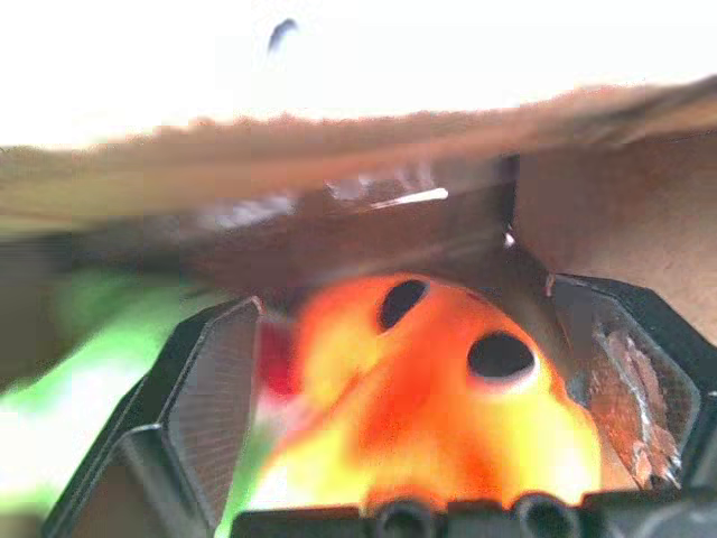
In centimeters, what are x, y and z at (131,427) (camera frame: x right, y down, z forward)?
(-3.1, 2.2, 6.2)

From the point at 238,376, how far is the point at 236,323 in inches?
0.45

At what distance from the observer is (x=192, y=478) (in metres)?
0.069

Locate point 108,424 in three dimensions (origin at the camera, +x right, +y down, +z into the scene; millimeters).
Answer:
(-36, 23, 64)

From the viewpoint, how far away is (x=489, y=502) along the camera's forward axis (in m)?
0.059

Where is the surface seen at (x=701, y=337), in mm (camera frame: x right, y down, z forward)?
(56, 11, 70)

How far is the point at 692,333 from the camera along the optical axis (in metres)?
0.071

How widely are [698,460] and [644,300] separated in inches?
1.09

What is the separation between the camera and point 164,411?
0.210 ft

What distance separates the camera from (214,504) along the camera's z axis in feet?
0.246

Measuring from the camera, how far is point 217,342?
8.4 cm

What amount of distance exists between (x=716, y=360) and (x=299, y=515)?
6.5cm

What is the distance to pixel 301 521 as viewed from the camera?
59 mm

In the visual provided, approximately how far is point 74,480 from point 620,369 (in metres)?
0.089

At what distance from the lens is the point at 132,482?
2.39 inches

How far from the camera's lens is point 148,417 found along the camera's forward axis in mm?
63
